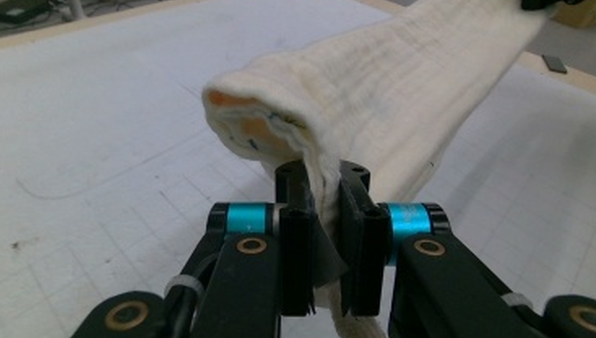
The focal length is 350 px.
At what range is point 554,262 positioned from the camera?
0.219 metres

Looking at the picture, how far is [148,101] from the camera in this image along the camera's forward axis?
0.962 feet

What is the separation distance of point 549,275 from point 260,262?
21.9cm

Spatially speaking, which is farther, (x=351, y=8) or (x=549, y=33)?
(x=549, y=33)

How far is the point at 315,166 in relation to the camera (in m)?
0.104

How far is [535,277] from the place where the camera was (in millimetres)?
210

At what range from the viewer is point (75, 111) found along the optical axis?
0.275 metres

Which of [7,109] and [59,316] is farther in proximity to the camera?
[7,109]

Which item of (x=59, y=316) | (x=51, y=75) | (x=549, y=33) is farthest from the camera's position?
(x=549, y=33)

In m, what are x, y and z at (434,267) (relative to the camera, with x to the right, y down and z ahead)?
(0.025, 0.018, 0.066)

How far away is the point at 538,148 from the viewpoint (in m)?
0.303

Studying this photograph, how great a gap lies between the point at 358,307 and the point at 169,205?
0.544ft

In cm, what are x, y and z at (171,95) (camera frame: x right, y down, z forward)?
(-11.1, -6.5, 30.4)

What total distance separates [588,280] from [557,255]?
0.74 inches

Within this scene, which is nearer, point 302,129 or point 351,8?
point 302,129

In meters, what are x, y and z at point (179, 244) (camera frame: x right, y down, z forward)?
(-0.068, 0.043, 0.199)

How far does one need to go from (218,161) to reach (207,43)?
0.624 feet

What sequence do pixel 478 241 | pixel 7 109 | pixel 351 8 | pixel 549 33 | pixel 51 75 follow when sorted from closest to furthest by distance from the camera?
pixel 478 241, pixel 7 109, pixel 51 75, pixel 351 8, pixel 549 33

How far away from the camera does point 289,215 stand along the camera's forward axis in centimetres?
7.9

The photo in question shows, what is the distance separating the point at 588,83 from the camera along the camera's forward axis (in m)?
0.430

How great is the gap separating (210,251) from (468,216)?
0.211 metres

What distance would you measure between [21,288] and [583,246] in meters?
0.330

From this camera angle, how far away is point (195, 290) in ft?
0.213
